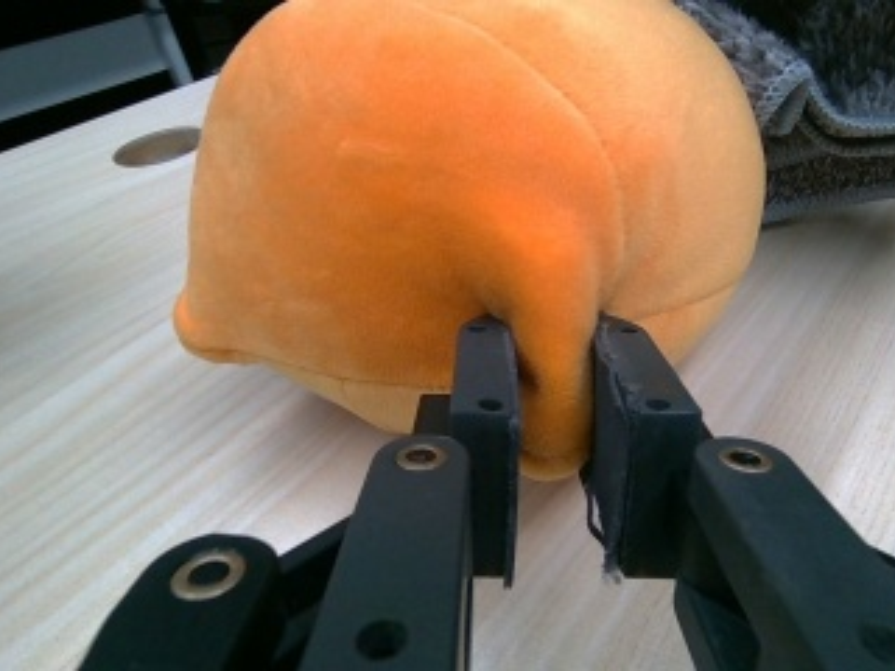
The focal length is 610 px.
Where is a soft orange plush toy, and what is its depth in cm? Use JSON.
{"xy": [476, 157], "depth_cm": 8.7}
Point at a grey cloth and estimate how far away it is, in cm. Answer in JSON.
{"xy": [885, 79], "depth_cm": 17.2}
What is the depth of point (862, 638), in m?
0.047
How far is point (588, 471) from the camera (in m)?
0.096
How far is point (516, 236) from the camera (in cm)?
8.7
